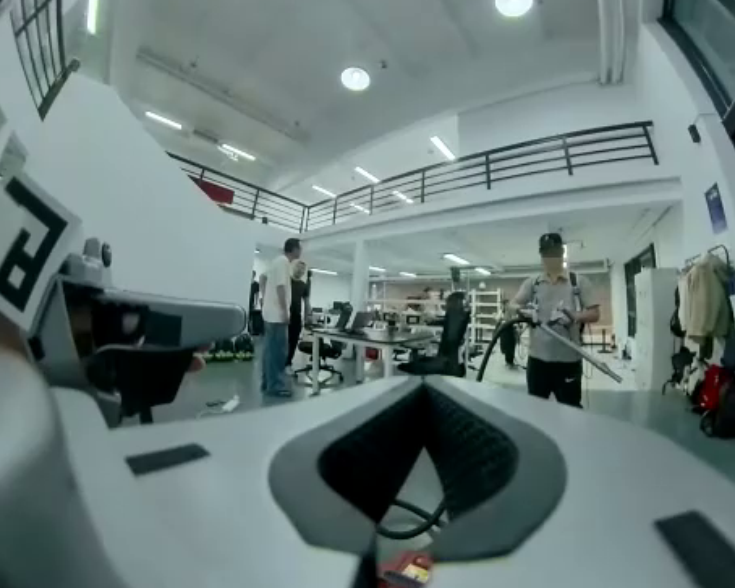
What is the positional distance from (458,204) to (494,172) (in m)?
0.895

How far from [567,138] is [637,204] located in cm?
155.0

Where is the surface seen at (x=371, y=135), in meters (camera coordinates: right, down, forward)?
(-0.045, -4.045, 5.506)

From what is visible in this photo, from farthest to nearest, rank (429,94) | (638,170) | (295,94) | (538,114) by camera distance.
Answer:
(295,94) > (429,94) > (538,114) > (638,170)

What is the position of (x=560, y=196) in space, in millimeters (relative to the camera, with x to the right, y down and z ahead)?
(2621, -1291, 2486)

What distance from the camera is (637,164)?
1784 millimetres

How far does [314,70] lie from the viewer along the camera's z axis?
14.326ft

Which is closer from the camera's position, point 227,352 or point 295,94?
point 227,352

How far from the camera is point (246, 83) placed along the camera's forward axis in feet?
15.957

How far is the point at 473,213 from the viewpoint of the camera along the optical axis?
3447 mm

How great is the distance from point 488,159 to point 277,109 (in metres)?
6.058

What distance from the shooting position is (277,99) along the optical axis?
213.43 inches

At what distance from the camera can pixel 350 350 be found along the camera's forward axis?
491.0cm

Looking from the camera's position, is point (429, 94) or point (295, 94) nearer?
point (429, 94)

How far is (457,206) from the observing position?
3.569 m

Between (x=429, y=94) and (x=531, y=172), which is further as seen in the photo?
(x=429, y=94)

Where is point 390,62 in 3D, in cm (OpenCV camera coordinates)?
(24.4, -488.3, 382.6)

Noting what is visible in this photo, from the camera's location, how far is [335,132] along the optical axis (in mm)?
6282

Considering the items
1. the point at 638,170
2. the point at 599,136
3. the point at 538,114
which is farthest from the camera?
the point at 538,114

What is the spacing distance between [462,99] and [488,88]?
58.3 centimetres

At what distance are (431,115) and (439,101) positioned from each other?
1.207 feet

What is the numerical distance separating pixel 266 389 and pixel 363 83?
200.72 inches

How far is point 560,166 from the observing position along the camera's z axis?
8.557ft
